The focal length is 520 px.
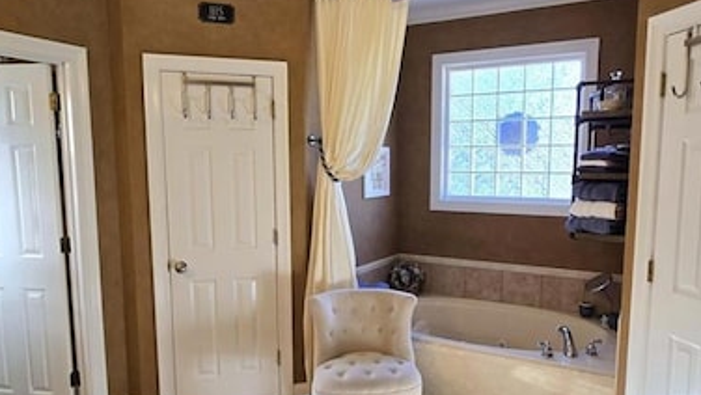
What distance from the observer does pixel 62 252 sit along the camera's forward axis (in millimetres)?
2873

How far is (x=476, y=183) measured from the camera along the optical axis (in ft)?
13.7

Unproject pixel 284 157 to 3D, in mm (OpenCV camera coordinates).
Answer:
(-376, -232, 3118)

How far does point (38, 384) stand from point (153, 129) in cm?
154

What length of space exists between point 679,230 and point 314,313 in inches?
72.6

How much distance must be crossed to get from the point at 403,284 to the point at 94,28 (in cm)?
269

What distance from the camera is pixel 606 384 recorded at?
8.11ft

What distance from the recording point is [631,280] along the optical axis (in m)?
2.15

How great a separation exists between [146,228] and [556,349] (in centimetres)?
276

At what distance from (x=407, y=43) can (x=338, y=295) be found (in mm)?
2349

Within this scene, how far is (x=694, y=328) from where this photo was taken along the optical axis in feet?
6.06

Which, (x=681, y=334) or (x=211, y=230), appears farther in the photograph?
(x=211, y=230)

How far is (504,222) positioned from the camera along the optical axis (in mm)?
3978

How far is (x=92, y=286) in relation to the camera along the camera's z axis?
2.90 meters

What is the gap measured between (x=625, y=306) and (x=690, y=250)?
1.43ft

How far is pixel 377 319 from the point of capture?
298 centimetres

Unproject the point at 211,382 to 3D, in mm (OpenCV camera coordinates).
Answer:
(-817, 1113, 3139)

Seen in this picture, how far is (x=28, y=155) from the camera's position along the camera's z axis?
9.32 feet

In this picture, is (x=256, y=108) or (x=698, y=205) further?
(x=256, y=108)

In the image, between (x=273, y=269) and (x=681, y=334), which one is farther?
(x=273, y=269)

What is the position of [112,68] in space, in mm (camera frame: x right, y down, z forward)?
(-1266, -693, 2948)

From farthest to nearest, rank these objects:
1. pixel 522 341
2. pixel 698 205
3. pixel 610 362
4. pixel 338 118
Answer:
pixel 522 341 > pixel 338 118 > pixel 610 362 > pixel 698 205

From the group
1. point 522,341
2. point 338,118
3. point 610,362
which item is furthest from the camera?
point 522,341
